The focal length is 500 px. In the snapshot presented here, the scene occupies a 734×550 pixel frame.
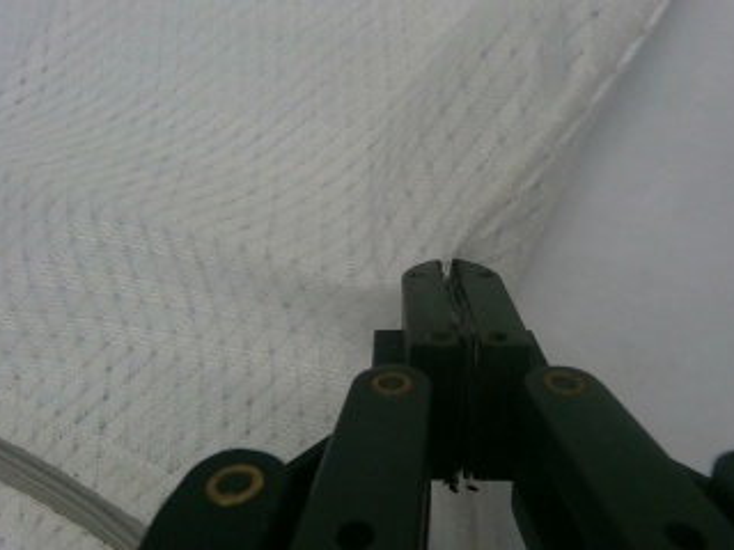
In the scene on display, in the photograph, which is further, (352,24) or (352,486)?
(352,24)

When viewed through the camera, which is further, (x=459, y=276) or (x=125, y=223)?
(x=125, y=223)

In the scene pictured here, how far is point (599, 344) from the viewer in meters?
0.130

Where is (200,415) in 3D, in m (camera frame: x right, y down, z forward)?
(-0.040, 0.034, 0.124)

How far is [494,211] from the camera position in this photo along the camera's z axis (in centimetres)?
11.5

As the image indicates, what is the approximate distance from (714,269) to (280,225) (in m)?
0.119

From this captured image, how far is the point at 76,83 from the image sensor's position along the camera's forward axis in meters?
0.174

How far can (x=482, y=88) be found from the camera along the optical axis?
0.413 ft

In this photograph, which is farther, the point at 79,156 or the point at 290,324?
the point at 79,156

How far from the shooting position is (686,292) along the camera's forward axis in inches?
5.03

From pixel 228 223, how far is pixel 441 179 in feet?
0.203

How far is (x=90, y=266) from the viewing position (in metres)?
0.148

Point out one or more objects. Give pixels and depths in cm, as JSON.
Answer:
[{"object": "fabric", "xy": [207, 207], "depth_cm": 14.8}]

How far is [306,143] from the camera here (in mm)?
153

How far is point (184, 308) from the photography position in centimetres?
13.8

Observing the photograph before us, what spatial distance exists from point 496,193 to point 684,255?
0.060 m

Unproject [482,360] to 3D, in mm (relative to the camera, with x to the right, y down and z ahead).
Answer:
(18, 13, 76)

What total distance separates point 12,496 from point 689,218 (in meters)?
0.187
